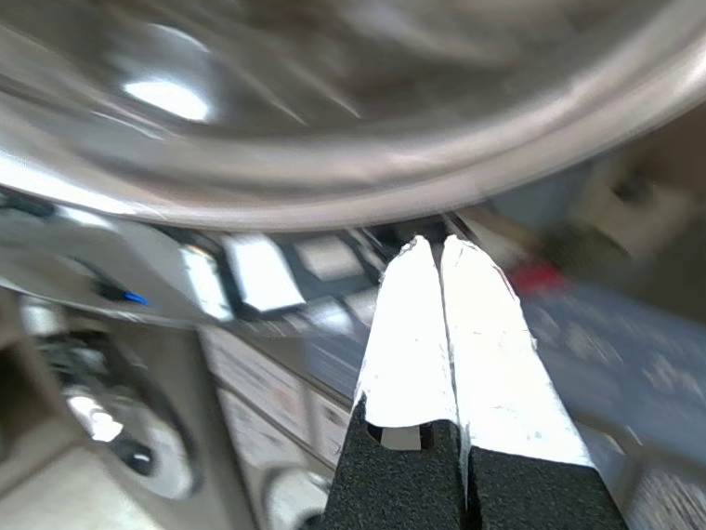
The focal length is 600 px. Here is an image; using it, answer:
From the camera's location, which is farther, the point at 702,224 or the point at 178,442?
the point at 178,442

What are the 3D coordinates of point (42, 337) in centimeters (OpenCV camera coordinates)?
(-60.9, 14.3, 120.7)

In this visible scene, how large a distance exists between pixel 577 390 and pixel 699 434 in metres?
0.070

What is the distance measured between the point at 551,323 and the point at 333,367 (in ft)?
0.745

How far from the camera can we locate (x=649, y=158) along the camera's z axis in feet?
0.858

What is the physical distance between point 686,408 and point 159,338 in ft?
2.287

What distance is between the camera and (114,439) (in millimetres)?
1292

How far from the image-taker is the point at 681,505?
0.360 meters

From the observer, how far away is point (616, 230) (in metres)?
0.287

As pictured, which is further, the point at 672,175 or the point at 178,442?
the point at 178,442

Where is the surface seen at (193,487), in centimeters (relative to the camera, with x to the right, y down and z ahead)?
(-29.7, 41.6, 112.2)

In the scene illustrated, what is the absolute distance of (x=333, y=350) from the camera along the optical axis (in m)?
0.503

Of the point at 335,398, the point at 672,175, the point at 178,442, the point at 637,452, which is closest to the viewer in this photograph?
the point at 672,175

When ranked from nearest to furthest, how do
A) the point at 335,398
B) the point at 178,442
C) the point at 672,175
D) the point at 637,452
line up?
the point at 672,175 → the point at 637,452 → the point at 335,398 → the point at 178,442

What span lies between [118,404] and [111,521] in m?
0.628

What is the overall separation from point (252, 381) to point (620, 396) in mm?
430

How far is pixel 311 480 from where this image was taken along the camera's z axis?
0.714m

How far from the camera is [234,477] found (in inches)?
39.98

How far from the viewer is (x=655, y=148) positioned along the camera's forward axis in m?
0.258

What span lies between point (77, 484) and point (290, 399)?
134.0 cm

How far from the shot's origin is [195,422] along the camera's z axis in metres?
0.965

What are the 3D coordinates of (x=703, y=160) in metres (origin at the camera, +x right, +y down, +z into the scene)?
(0.150, -0.045, 0.249)
